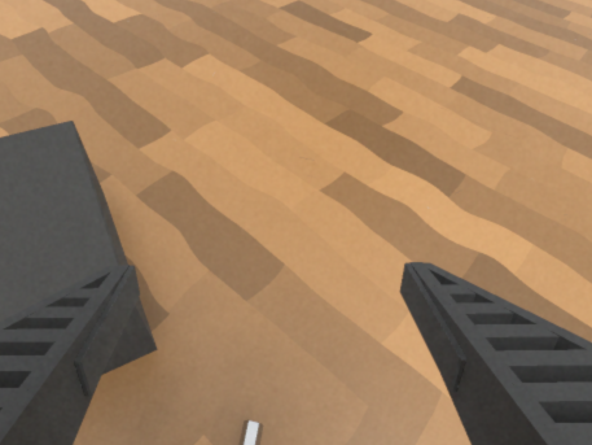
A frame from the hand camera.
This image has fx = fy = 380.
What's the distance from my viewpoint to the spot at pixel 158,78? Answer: 312 mm.
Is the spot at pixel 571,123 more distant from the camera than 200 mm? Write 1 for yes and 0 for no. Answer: 1
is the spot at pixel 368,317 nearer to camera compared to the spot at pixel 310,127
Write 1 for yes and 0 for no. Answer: 1
